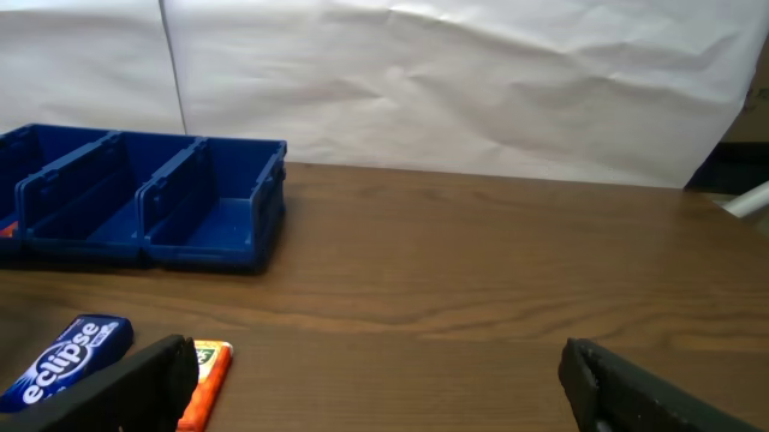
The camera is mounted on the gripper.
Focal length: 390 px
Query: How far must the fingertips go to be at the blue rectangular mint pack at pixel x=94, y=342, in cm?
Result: About 26.5 centimetres.
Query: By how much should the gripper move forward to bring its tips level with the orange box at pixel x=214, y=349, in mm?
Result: About 127 millimetres, forward only.
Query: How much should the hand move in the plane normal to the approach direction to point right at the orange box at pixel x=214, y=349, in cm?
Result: It's 12.3 centimetres left and 14.1 centimetres down in the gripper's frame.
